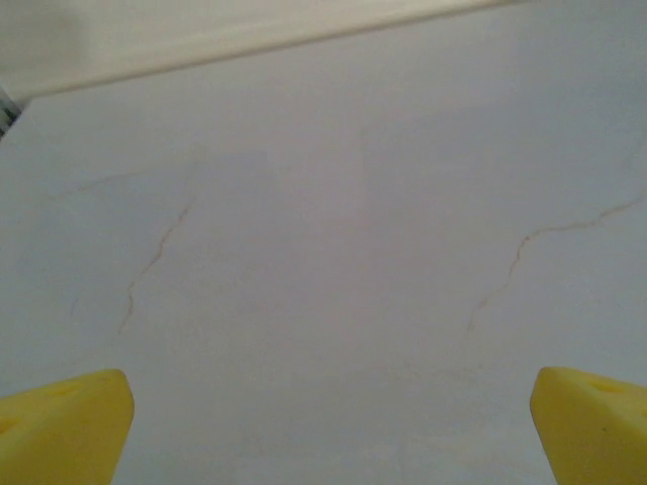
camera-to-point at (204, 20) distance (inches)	16
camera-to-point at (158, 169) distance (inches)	12
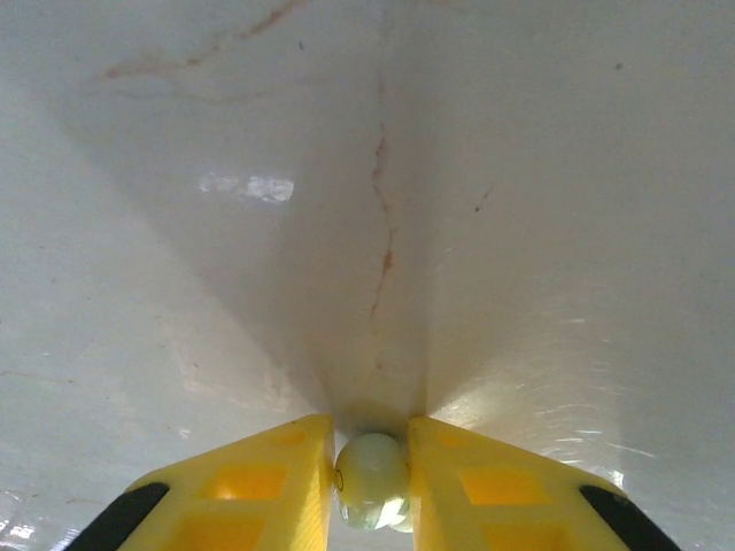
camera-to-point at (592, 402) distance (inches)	3
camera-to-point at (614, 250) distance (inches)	2
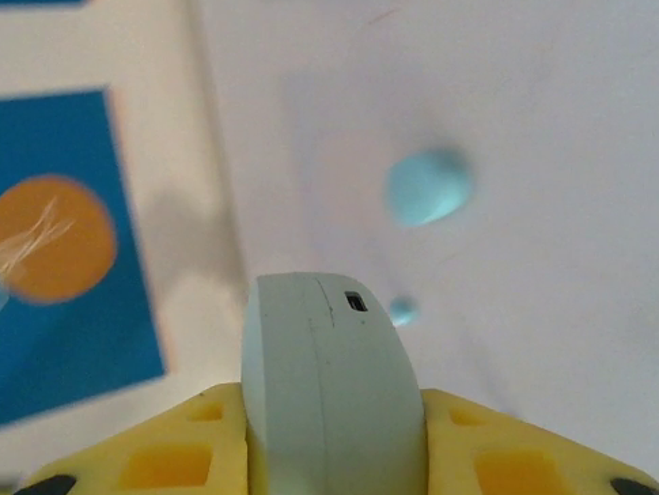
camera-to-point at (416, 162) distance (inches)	12
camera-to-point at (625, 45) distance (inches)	8
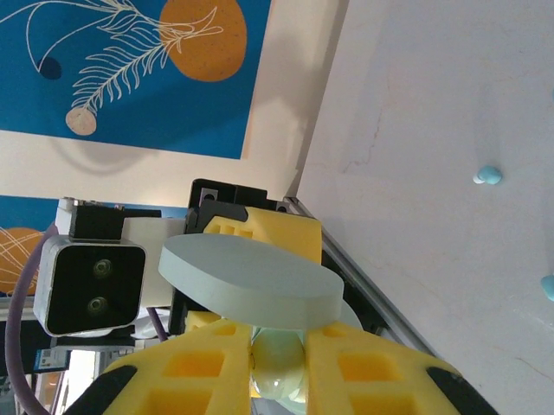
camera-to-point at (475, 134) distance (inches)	14
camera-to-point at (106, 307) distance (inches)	6
